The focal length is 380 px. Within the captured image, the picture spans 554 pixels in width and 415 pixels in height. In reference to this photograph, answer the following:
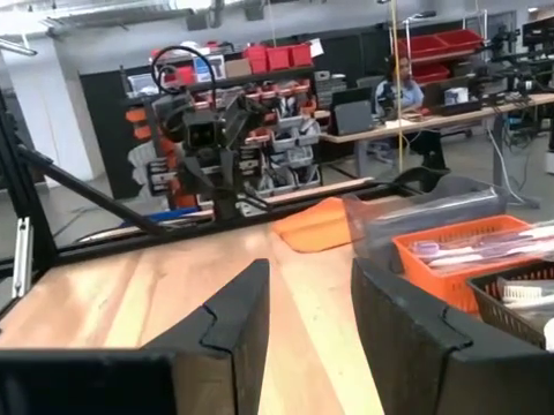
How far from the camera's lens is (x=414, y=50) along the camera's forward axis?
477.9 cm

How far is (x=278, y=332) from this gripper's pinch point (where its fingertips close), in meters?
0.33

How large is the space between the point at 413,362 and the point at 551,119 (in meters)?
3.93

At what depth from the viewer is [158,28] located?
4921 millimetres

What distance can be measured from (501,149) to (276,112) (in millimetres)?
1825

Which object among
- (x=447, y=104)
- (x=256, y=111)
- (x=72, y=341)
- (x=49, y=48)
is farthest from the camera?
(x=49, y=48)

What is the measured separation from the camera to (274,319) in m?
0.44

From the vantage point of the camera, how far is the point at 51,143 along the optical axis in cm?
503.5

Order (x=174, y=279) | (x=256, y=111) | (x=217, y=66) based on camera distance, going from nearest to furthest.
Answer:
(x=174, y=279), (x=256, y=111), (x=217, y=66)

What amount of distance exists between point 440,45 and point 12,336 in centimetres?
541.1

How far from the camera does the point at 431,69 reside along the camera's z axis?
15.941ft

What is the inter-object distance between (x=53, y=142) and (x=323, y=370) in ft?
18.73

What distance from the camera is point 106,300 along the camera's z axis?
0.56 meters

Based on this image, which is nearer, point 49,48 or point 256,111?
point 256,111

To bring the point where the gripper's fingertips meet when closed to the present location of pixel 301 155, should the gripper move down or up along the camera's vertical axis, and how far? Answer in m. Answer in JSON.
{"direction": "up", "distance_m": 0.353}

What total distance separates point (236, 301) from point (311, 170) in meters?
2.38

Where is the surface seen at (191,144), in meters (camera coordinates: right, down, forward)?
(-0.135, -0.099, 0.586)

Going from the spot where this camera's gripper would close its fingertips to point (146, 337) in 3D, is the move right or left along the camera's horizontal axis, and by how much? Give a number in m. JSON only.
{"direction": "left", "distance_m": 0.168}

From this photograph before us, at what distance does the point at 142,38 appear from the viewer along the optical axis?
492.8cm

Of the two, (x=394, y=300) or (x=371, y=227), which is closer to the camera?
(x=394, y=300)

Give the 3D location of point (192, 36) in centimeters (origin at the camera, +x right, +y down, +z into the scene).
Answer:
(-113.7, -229.8, 498.5)

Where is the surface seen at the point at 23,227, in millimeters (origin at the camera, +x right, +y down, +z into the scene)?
(-469, 37, 681)

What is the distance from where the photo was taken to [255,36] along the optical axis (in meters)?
5.03

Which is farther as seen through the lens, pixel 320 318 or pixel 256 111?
pixel 256 111

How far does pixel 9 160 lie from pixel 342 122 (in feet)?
6.35

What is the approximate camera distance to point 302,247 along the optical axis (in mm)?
620

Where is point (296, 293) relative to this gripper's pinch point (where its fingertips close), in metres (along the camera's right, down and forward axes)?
(0.016, 0.093, 0.380)
